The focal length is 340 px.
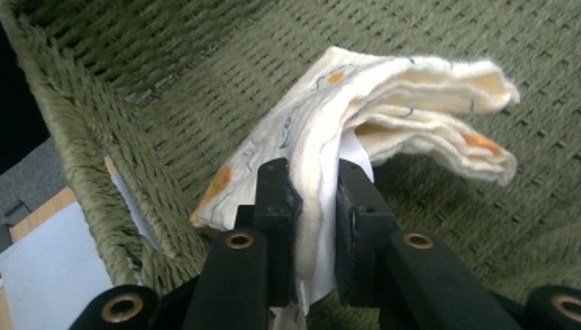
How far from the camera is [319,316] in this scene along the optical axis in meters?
0.178

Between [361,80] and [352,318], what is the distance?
0.130 metres

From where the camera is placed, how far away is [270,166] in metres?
0.101

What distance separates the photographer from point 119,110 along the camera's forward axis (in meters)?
0.229

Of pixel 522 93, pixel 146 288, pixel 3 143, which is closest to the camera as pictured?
pixel 146 288

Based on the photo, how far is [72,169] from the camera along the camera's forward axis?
10.8 cm

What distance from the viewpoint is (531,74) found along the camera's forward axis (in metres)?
0.213

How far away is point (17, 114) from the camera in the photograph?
0.861 meters

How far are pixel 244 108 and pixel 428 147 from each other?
5.70 inches

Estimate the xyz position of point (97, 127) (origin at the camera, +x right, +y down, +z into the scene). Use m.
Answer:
(-0.092, -0.018, 0.158)

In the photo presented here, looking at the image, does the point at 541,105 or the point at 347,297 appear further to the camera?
the point at 541,105

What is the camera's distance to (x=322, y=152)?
9.1cm

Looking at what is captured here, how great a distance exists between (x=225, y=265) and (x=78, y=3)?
0.210 metres

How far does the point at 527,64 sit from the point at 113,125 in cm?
25.3

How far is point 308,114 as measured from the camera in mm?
97

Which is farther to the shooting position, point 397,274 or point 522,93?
point 522,93

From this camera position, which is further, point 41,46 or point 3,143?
point 3,143

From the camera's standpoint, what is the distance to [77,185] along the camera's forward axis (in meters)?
0.105

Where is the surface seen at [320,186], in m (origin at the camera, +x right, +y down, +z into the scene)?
(0.008, 0.006, 0.089)

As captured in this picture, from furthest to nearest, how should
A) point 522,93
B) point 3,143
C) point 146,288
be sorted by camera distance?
point 3,143, point 522,93, point 146,288

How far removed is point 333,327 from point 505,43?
0.208 metres

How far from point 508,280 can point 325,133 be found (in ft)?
0.459

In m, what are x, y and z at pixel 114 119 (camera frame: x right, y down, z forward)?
(-0.106, -0.027, 0.200)
